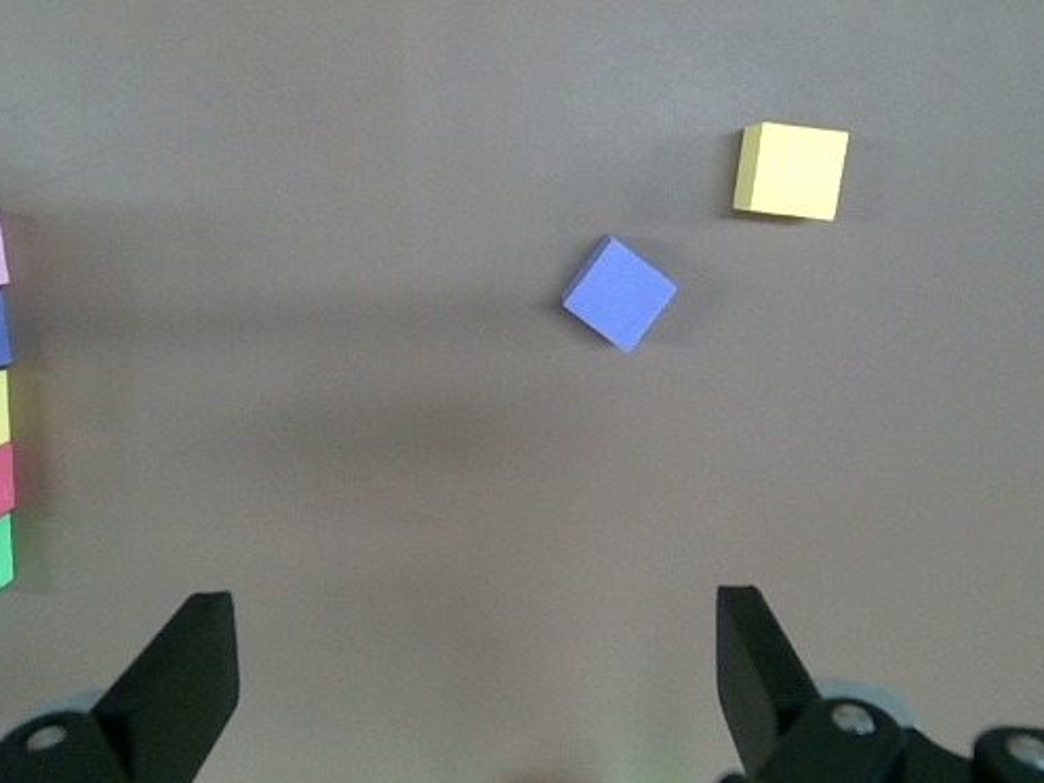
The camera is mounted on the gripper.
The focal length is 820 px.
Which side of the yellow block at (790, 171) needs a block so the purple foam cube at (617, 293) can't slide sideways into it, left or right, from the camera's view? Left.
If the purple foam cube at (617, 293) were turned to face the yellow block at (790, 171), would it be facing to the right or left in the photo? Right.
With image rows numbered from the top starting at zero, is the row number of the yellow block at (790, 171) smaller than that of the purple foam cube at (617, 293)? Yes.
